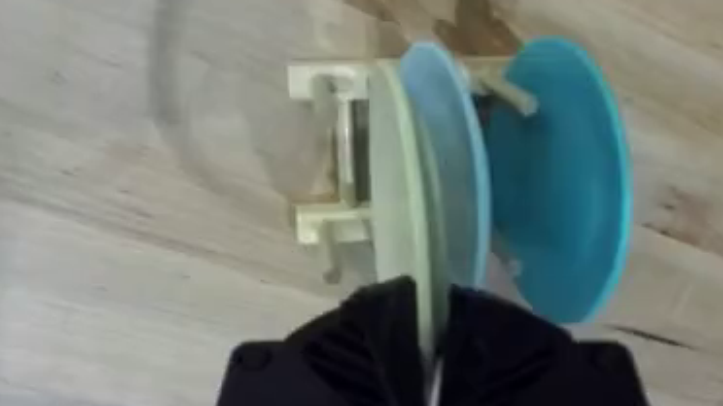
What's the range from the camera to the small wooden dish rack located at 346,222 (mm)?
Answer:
~336 mm
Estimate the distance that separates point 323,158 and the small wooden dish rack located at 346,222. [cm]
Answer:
~3.2 cm
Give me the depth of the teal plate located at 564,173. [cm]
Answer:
~26.9 cm
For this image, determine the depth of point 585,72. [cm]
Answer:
~24.7 cm
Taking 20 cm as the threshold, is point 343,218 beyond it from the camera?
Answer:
Yes
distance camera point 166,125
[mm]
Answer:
~329 mm
